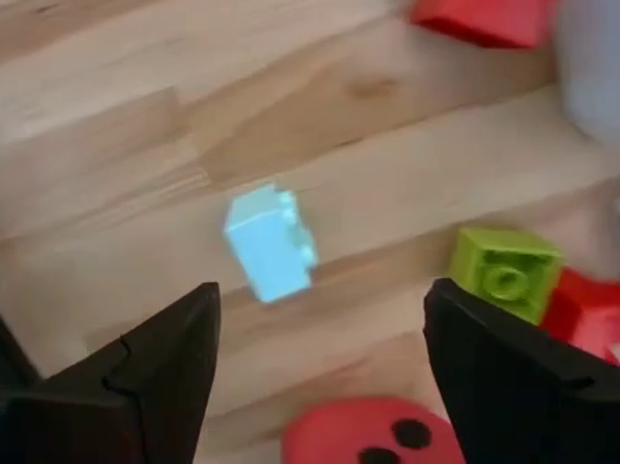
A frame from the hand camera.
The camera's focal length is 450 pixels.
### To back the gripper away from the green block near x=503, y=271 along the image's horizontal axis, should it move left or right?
Left.

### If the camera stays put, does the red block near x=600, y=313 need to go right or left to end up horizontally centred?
Left.

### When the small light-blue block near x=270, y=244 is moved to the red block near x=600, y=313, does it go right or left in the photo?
Right.

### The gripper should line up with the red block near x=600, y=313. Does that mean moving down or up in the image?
Down.

